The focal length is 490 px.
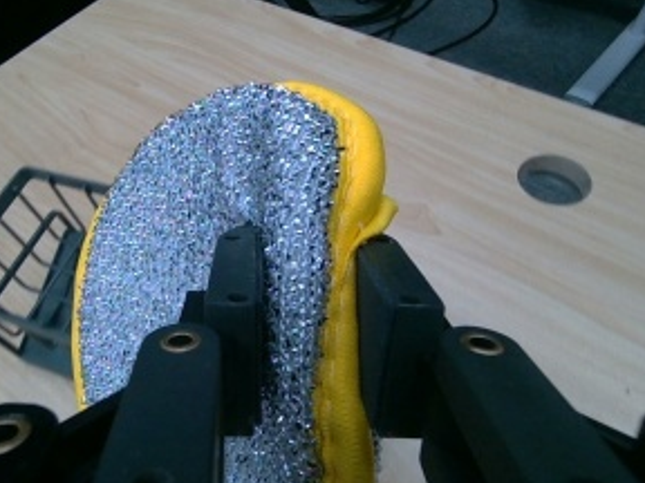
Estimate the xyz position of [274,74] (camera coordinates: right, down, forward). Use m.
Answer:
(-0.048, -0.162, 0.473)

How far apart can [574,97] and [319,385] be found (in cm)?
148.4

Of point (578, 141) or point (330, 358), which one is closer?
point (330, 358)

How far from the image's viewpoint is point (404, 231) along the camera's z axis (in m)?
0.36

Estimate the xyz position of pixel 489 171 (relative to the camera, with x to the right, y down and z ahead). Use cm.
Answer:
(12.7, -5.4, 39.5)

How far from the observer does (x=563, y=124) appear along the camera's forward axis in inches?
16.49

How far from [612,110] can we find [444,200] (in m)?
1.24

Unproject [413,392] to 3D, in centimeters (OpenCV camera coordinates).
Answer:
(1.4, 2.5, 8.1)

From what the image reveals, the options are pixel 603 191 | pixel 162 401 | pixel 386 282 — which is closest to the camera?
pixel 162 401

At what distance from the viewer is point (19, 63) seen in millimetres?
509

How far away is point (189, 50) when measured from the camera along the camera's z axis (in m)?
0.50

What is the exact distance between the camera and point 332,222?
3.82 inches

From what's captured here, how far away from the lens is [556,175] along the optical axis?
396 millimetres

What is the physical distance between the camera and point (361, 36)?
0.50 metres

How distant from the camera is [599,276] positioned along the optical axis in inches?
13.39

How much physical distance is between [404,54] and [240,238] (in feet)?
1.41

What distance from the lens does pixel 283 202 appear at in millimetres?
103

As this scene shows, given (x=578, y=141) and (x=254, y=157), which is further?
(x=578, y=141)

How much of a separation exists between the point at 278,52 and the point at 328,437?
0.46 meters

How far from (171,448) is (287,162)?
68 millimetres

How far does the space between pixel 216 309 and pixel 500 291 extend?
0.29 m

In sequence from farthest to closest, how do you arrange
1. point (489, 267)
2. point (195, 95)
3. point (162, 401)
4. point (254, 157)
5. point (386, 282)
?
point (195, 95) → point (489, 267) → point (254, 157) → point (386, 282) → point (162, 401)

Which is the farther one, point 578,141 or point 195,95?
point 195,95
